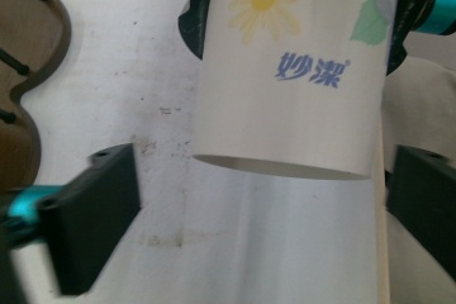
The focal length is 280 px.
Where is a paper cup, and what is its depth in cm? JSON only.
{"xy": [294, 57], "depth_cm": 6.1}
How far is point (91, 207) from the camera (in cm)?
7.0
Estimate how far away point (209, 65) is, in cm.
7.2
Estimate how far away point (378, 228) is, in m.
0.200
